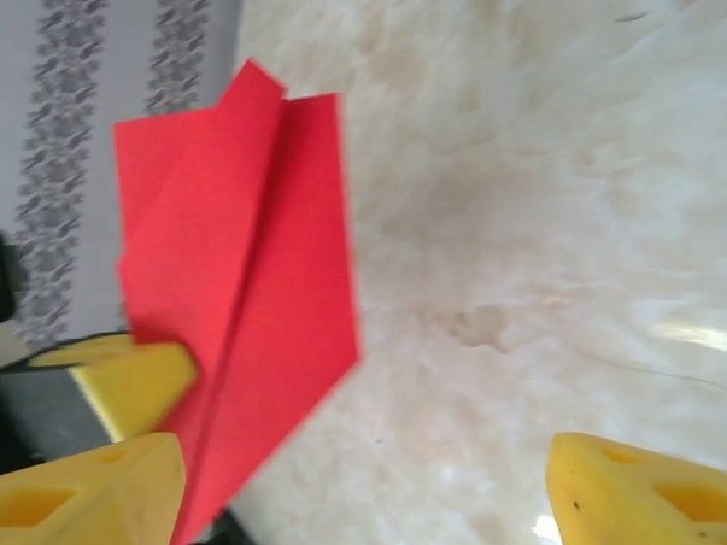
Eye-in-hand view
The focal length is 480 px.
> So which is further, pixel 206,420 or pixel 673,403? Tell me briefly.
My answer is pixel 673,403.
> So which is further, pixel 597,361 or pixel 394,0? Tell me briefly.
My answer is pixel 394,0.
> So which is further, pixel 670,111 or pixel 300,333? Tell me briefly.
My answer is pixel 670,111.
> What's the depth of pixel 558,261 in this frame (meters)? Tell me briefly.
Looks like 0.248 m.
